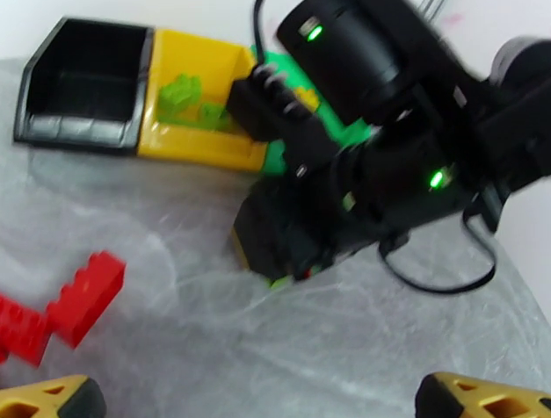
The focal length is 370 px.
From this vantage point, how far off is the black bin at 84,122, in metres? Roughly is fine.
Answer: ~0.28m
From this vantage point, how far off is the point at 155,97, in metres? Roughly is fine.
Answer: ~0.30m
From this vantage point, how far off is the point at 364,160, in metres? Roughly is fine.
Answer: ~0.19m
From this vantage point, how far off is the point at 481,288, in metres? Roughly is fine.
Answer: ~0.43m
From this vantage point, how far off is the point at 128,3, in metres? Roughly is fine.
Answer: ~0.41m
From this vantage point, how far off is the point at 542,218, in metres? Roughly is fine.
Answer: ~0.50m
